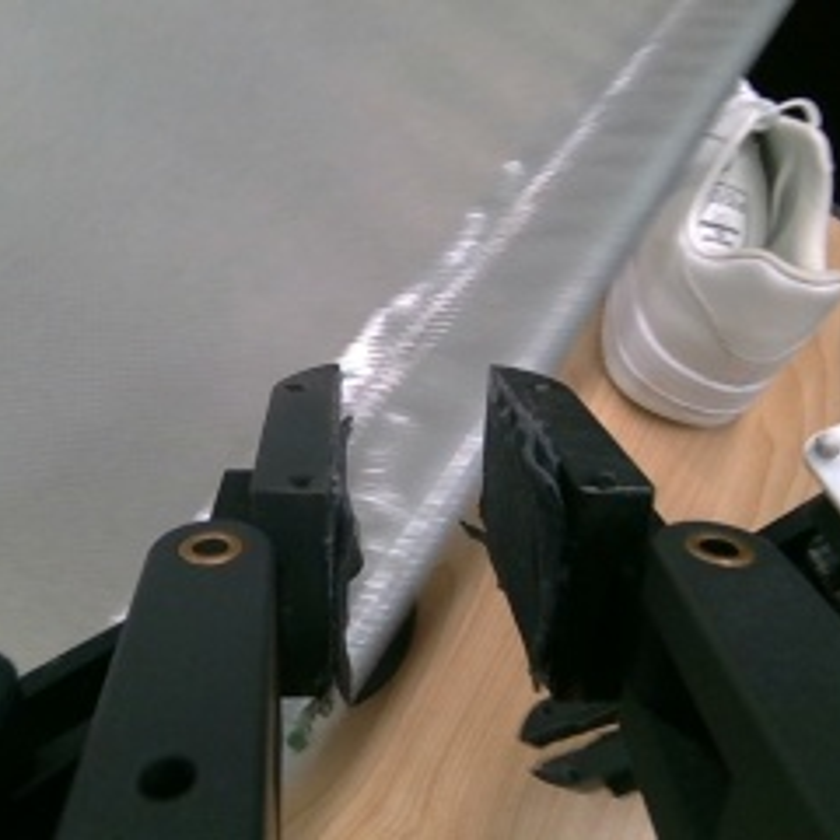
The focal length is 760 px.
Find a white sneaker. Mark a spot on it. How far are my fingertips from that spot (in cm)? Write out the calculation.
Where the fingertips would meet: at (407, 433), depth ≈ 11.2 cm
White sneaker: at (722, 295), depth ≈ 33.0 cm
Forward = object depth − fingertip depth = 33.0 − 11.2 = 21.8 cm
Right of the fingertips ≈ 15.7 cm
Down from the fingertips ≈ -5.6 cm
Distance = √(forward² + right² + down²) = √(21.8² + 15.7² + (-5.6)²) = 27.4 cm
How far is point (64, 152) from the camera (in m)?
0.155
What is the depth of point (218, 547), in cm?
7.5
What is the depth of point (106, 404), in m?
0.136
